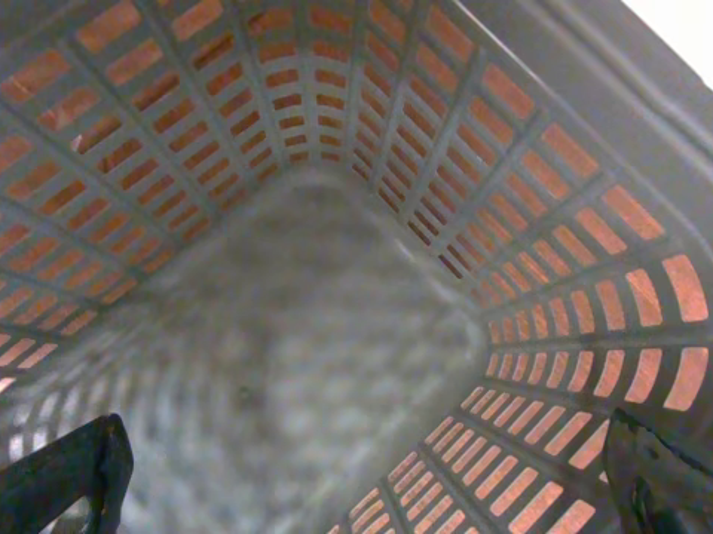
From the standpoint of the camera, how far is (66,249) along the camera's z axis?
286mm

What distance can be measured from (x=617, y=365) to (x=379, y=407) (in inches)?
7.70

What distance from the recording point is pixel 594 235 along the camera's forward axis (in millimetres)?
209

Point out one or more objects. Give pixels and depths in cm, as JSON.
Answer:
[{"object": "grey basket", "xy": [339, 223], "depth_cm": 39.7}]

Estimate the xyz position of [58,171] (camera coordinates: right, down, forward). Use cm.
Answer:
(-14.4, -4.6, 23.6)

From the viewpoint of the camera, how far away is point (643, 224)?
18.0 centimetres

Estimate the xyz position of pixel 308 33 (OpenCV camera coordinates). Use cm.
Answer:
(-2.6, -12.5, 25.8)

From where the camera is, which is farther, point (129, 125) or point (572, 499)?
point (129, 125)

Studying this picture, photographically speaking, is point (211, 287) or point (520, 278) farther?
point (211, 287)

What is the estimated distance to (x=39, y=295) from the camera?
303mm

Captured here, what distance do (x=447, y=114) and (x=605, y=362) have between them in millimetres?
141

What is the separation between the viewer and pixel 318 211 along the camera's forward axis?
39.8 cm

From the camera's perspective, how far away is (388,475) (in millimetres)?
350

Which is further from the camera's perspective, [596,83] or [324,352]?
[324,352]

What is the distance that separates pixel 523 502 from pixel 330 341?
203mm

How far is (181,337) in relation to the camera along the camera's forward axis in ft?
1.240

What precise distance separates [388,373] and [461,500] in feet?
0.456

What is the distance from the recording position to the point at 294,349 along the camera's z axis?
377 mm
